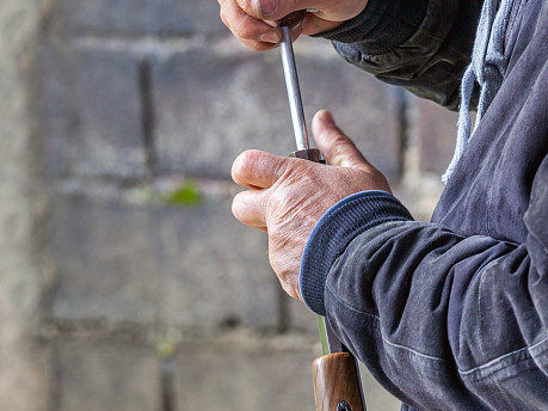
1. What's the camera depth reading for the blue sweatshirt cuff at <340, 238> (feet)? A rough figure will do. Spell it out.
four feet
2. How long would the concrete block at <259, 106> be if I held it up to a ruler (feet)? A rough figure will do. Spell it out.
one foot
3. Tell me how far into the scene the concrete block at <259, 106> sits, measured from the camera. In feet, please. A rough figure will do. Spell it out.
seven feet
